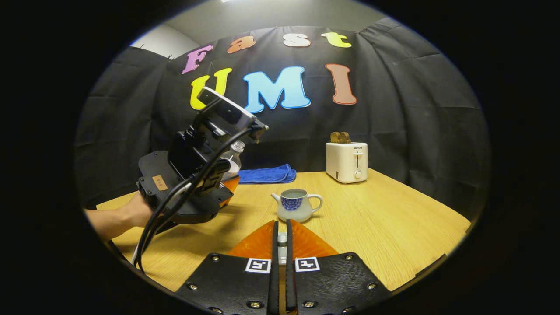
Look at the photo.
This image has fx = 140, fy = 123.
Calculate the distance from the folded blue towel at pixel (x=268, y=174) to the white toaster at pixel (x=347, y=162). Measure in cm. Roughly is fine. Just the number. 33
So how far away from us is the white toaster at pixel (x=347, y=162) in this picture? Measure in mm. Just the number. 458
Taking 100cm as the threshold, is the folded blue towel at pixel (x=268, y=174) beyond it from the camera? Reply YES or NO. NO.
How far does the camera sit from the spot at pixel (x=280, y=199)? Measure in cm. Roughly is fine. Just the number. 27
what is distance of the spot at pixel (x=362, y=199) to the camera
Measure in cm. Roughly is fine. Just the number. 34
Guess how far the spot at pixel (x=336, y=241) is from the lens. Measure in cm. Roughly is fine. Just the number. 19
